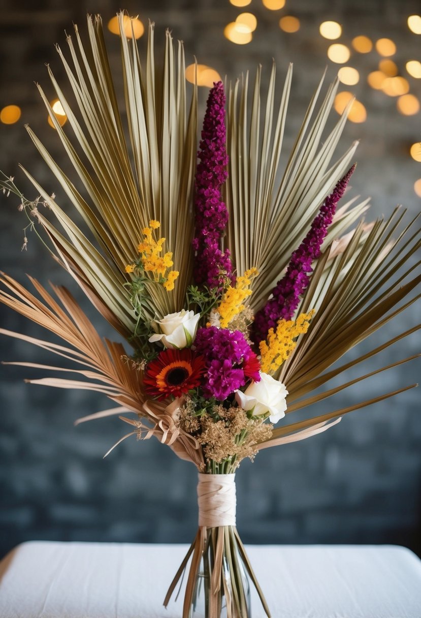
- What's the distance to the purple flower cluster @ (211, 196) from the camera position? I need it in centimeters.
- 106.3 centimeters
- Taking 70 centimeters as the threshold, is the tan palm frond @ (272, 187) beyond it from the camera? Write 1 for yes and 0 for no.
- 1
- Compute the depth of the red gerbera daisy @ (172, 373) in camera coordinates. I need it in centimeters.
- 101.3 centimeters
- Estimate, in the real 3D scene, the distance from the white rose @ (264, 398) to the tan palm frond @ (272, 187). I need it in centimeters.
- 29.8 centimeters
